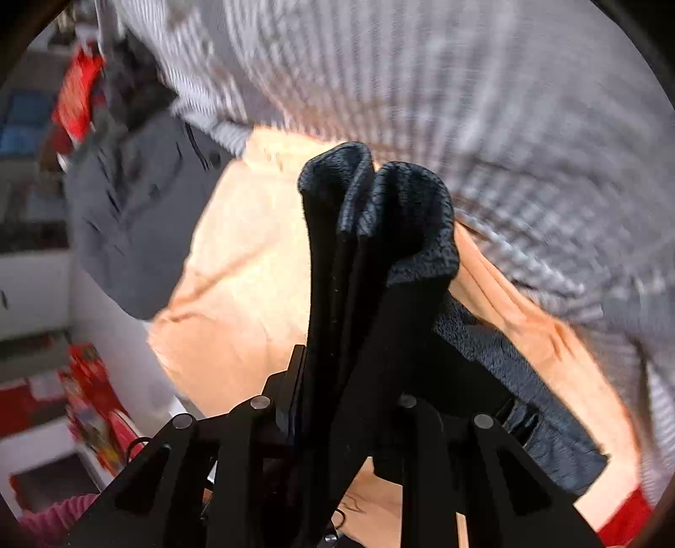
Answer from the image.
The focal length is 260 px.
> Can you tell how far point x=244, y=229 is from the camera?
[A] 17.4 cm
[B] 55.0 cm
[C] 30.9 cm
[C] 30.9 cm
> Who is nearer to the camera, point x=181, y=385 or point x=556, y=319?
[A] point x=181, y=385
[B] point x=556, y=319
[B] point x=556, y=319
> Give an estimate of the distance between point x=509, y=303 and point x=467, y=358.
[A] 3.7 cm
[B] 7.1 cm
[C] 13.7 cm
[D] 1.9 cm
[B] 7.1 cm
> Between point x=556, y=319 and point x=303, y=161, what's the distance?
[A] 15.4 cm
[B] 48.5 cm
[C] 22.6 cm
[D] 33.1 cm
[D] 33.1 cm
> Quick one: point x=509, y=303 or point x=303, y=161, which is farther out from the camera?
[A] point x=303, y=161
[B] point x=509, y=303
[A] point x=303, y=161
